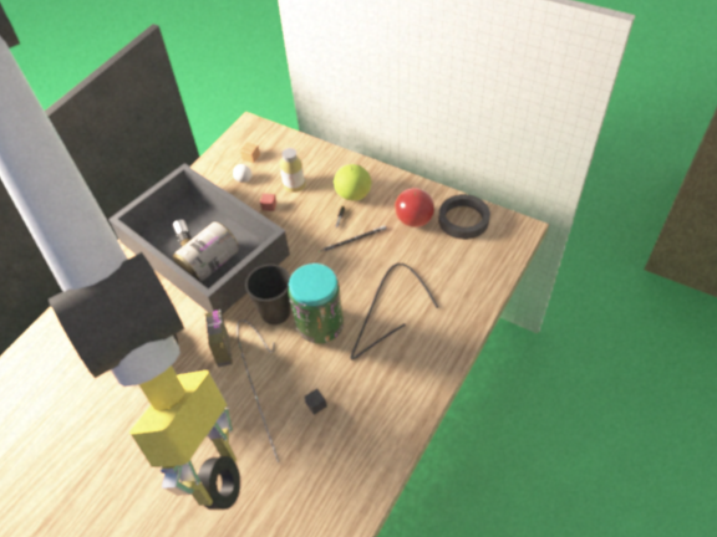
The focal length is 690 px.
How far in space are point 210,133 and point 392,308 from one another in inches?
63.71

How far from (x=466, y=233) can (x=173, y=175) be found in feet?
2.010

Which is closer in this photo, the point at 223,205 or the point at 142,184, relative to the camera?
the point at 223,205

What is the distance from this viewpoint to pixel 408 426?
114.2 cm

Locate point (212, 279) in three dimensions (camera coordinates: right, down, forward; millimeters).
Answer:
(-288, 21, 1345)

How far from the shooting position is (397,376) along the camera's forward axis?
120.0 centimetres

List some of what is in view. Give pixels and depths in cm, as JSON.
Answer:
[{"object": "cup", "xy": [268, 289], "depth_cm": 128.1}, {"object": "jar", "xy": [316, 303], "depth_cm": 114.6}, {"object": "can", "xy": [207, 251], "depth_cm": 130.2}, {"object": "bottle", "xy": [291, 170], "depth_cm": 142.9}]

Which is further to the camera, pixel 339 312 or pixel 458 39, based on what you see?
pixel 458 39

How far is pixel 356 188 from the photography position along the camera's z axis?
1.406 meters

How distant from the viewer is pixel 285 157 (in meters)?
1.412

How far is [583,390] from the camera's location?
6.299 feet

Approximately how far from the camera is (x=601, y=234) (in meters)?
2.253

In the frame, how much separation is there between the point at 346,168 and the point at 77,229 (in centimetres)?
76.4

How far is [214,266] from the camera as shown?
1.319 m

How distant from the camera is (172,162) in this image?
183.8 centimetres

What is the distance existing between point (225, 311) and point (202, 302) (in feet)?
0.158

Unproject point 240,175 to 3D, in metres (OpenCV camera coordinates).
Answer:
(-0.254, -0.200, 1.477)

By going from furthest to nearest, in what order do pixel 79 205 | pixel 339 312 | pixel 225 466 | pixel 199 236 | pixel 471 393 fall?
pixel 471 393 → pixel 199 236 → pixel 339 312 → pixel 225 466 → pixel 79 205
